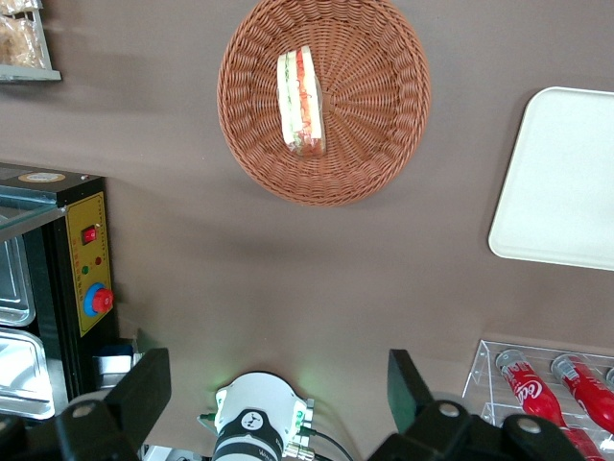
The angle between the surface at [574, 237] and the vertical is 90°.
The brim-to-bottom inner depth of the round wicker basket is 48 mm.
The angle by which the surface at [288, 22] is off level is 47°.
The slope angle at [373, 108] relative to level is 2°.
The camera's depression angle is 69°.
